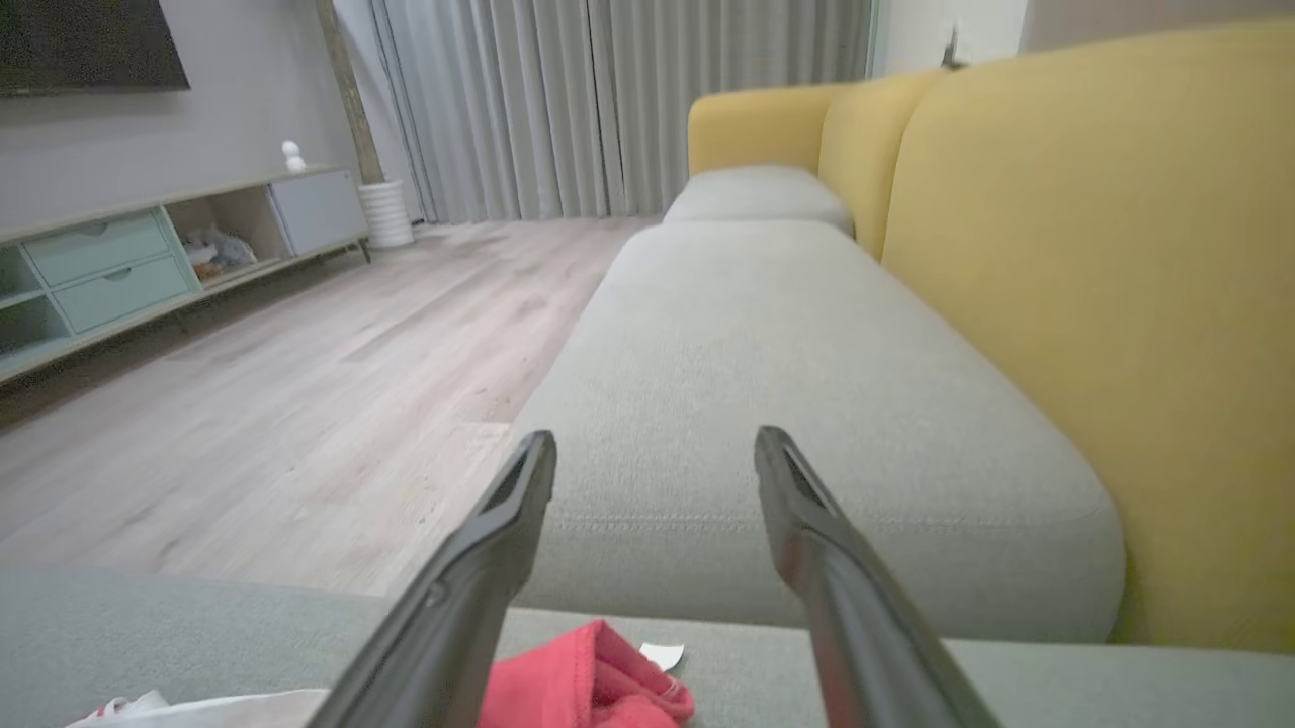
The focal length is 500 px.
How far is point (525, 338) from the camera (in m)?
1.61
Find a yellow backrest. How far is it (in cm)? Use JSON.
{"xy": [1090, 234], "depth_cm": 48.9}
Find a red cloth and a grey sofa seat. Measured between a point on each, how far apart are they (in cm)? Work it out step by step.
Red cloth: at (582, 684), depth ≈ 17.0 cm
Grey sofa seat: at (749, 330), depth ≈ 63.6 cm
Offset across the image ≈ 24.4 cm
Depth offset = 63.6 - 17.0 = 46.6 cm
Distance = √(offset across the image² + depth offset²) = √(24.4² + 46.6²) = 52.6 cm
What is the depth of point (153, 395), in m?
1.44
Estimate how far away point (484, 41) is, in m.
2.97
